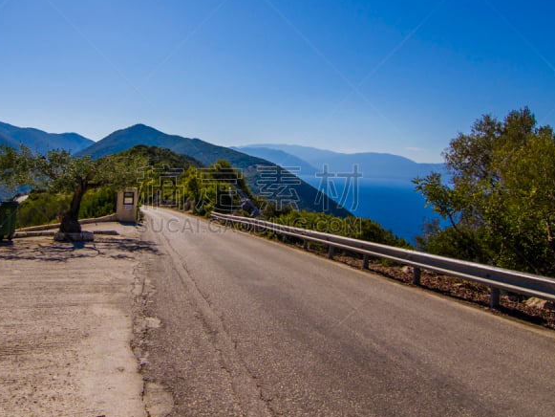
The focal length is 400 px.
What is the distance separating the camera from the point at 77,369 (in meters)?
3.67

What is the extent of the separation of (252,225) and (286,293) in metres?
14.1

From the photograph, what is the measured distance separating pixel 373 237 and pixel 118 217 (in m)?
17.3

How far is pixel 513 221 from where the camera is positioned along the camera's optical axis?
8.13 meters

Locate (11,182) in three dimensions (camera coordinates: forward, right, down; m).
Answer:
(14.34, -9.97, -0.98)

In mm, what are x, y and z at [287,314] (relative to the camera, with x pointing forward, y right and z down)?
(5845, 124, 1524)

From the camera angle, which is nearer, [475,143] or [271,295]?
[271,295]

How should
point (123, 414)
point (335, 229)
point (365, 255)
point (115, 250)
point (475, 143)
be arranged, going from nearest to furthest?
point (123, 414)
point (365, 255)
point (115, 250)
point (335, 229)
point (475, 143)

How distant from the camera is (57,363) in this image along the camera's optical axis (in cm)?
375

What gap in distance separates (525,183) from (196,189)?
112 ft

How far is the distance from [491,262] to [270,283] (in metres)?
5.13

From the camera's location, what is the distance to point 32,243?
13.3 m

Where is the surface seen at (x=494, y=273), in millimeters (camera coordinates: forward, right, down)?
(6720, 3448, 1031)

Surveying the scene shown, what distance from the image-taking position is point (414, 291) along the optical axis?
26.4 ft

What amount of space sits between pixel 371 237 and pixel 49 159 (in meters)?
12.7

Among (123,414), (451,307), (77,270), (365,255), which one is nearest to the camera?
(123,414)

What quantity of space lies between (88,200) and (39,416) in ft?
96.3

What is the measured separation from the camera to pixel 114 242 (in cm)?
1489

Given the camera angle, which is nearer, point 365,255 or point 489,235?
point 489,235

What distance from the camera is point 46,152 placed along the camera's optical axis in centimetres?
1529

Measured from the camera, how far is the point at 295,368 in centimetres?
391

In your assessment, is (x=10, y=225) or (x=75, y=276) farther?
(x=10, y=225)

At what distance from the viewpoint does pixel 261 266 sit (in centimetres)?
1033
